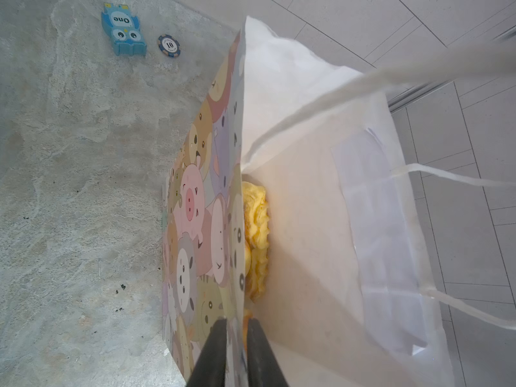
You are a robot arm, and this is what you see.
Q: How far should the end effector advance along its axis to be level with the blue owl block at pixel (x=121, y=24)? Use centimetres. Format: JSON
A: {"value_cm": 36.1}
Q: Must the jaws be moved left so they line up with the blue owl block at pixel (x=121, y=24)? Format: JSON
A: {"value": true}
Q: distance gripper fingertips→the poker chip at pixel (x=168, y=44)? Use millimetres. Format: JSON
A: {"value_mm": 440}
